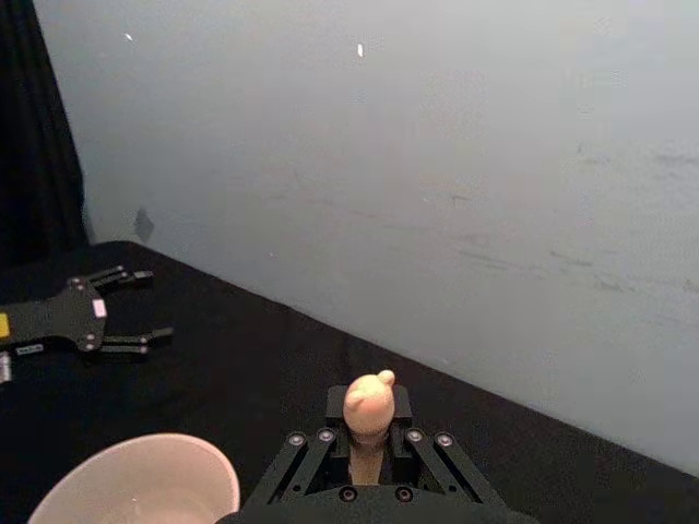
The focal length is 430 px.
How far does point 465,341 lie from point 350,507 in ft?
1.44

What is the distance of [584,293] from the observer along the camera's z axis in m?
0.41

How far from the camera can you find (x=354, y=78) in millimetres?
478

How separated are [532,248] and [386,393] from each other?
343mm

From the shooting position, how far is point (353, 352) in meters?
0.56

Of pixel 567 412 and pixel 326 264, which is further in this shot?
pixel 326 264

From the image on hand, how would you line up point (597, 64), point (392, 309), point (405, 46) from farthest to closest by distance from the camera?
point (392, 309)
point (405, 46)
point (597, 64)

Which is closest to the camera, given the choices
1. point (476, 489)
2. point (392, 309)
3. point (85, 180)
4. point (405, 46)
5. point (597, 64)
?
point (476, 489)

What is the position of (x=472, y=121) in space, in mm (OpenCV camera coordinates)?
(124, -139, 423)

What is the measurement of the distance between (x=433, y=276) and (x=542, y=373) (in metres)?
0.16

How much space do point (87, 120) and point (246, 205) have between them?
0.43 meters

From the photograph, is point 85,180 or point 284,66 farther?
point 85,180

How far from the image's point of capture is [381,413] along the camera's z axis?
0.450 ft

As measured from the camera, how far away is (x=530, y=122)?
0.39 meters

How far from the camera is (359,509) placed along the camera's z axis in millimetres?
93

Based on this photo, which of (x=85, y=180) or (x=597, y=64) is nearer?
(x=597, y=64)

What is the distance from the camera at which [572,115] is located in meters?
0.37

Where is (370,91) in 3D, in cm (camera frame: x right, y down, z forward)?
(2.7, -18.9, 47.2)

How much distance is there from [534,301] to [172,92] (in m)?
0.59

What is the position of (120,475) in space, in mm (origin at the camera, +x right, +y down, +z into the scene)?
(-174, 164, 328)

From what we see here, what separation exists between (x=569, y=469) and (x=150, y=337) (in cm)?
41.1

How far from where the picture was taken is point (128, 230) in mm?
869

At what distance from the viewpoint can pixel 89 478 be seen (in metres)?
0.31
